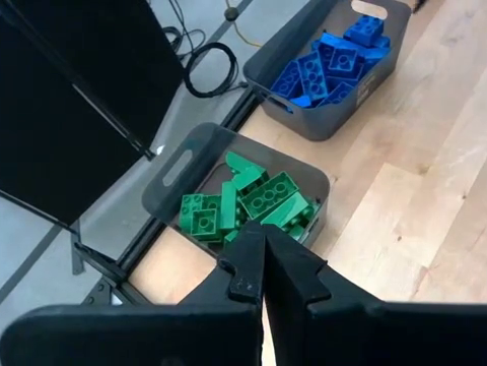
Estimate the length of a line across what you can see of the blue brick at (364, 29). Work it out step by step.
Physical size ≈ 3.9 cm
Opposite edges: (353, 25), (379, 36)
Size in pixels = √((379 - 353)² + (36 - 25)²) = 28 px
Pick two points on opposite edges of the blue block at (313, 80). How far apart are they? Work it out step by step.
Physical size ≈ 6.5 cm
Opposite edges: (308, 54), (317, 99)
Size in pixels = √((317 - 308)² + (99 - 54)²) = 46 px
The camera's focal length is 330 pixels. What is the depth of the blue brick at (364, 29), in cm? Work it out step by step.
Depth = focal length × physical size / size in pixels = 330 × 3.9 / 28 = 46.0 cm
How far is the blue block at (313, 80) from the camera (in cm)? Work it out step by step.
Depth = focal length × physical size / size in pixels = 330 × 6.5 / 46 = 46.6 cm
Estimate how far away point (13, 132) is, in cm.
121.8
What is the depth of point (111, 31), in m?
1.341
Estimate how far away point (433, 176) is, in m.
0.384
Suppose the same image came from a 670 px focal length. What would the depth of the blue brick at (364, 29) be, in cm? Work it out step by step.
Depth = focal length × physical size / size in pixels = 670 × 3.9 / 28 = 93.3 cm
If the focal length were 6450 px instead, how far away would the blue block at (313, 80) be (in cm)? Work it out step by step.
Depth = focal length × physical size / size in pixels = 6450 × 6.5 / 46 = 911.4 cm
